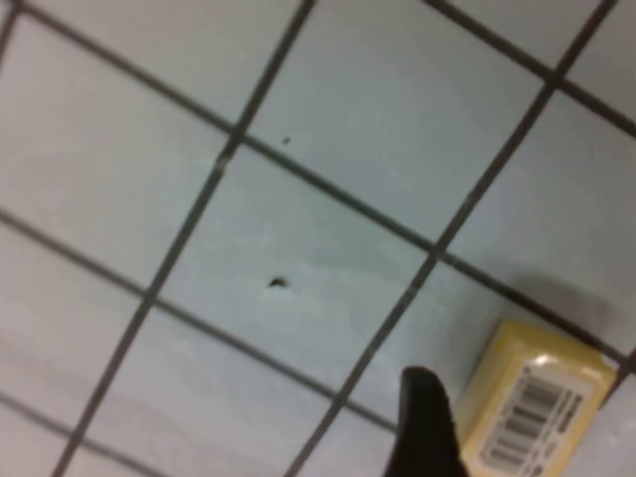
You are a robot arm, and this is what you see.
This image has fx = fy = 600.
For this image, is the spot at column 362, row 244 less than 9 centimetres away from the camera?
no
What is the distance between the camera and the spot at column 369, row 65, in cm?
approximately 14 centimetres
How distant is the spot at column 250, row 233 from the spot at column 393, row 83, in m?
approximately 0.05 metres
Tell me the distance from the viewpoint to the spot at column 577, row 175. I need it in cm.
approximately 14 centimetres
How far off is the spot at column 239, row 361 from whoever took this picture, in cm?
approximately 16 centimetres
